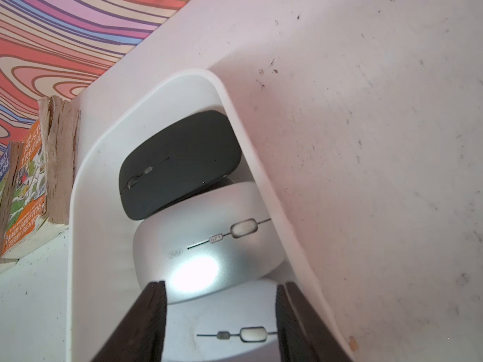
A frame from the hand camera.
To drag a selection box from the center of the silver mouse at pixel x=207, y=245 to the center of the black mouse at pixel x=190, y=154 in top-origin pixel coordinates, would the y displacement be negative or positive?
negative

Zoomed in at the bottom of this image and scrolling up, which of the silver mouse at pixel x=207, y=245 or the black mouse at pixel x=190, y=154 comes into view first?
the silver mouse

